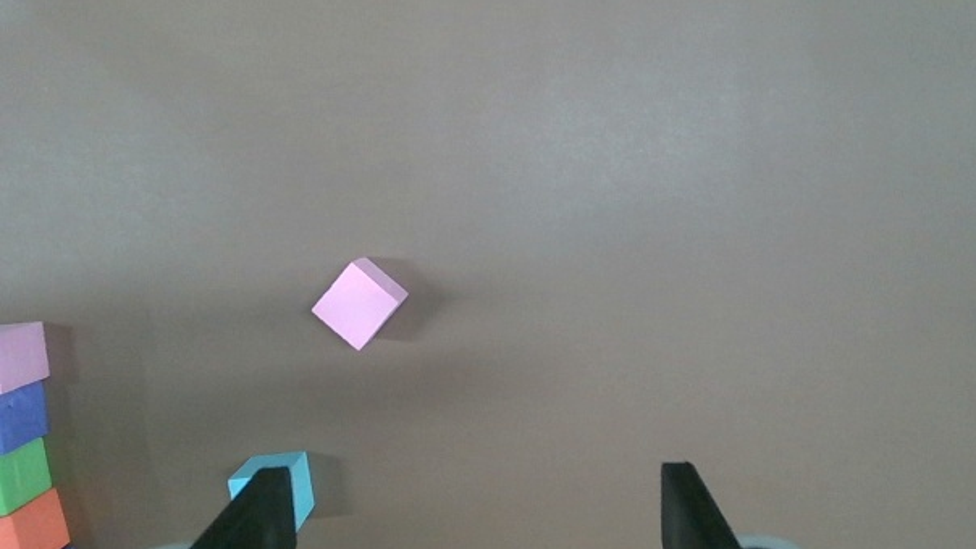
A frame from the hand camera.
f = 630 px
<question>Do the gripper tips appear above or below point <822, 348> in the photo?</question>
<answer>Below.</answer>
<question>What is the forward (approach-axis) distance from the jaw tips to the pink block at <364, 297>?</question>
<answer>42.1 centimeters.</answer>
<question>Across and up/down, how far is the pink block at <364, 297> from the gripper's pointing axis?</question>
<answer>Left 13.2 centimeters / down 3.9 centimeters.</answer>
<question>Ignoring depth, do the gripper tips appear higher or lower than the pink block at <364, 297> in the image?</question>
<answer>Lower.</answer>
